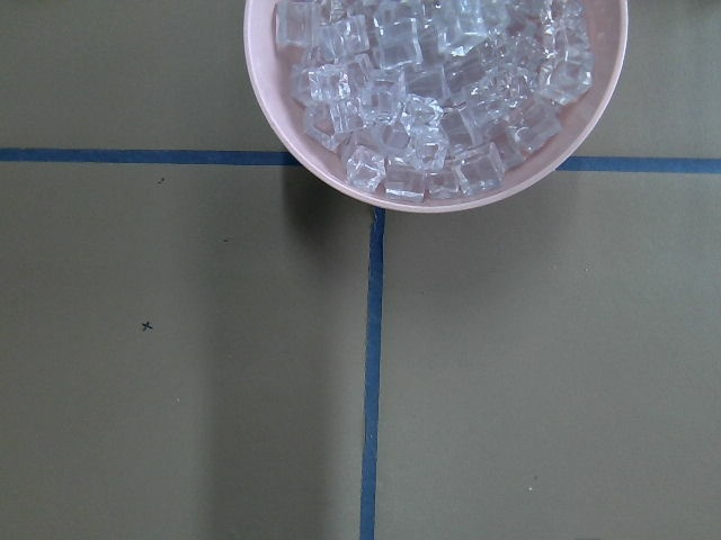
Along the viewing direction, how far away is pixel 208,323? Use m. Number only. 0.381
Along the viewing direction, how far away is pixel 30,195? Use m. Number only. 0.391
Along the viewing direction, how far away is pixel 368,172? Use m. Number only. 0.315
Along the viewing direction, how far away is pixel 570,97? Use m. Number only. 0.303
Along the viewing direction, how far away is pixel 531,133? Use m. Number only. 0.309
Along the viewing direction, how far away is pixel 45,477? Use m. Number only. 0.387
